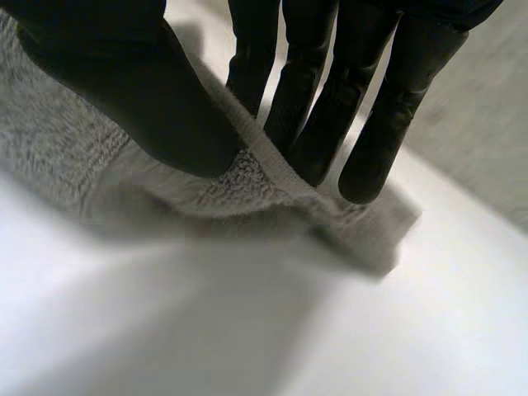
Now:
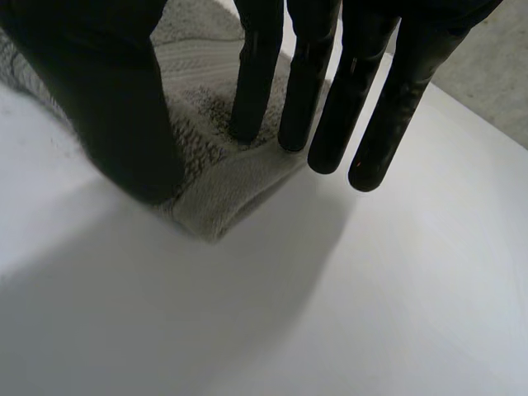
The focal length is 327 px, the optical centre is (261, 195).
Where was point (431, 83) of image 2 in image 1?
[522, 233]
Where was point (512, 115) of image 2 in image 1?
out of view
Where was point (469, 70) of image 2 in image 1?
out of view
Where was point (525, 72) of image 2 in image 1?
out of view
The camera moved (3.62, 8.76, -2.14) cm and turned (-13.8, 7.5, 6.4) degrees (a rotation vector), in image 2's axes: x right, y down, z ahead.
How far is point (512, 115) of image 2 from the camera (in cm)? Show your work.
Same point in image 1: out of view, so can't triangulate
Depth: about 54.3 cm
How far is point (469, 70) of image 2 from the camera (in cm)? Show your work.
Same point in image 1: out of view, so can't triangulate
Depth: about 54.1 cm
